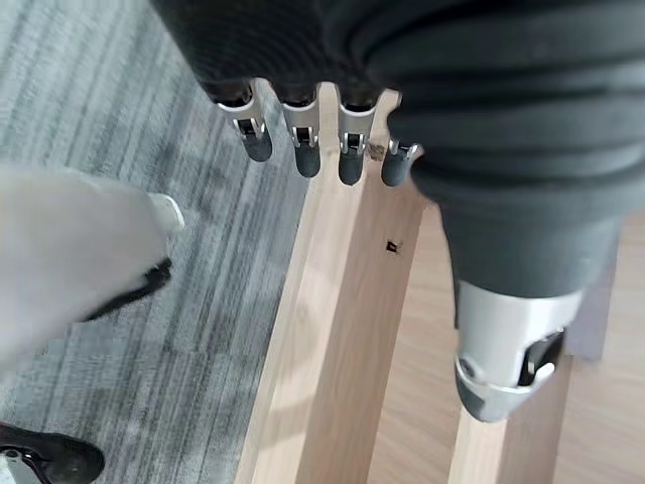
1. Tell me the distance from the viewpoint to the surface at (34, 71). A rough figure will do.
I'd say 0.43 meters.
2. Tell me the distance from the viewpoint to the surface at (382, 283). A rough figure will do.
I'd say 0.78 meters.
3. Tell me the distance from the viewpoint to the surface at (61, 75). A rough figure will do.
I'd say 0.44 meters.
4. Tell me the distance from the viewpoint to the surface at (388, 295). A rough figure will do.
I'd say 0.79 meters.
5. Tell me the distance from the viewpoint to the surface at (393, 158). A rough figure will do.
I'd say 0.15 meters.
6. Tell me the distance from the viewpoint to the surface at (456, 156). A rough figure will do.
I'd say 0.06 meters.
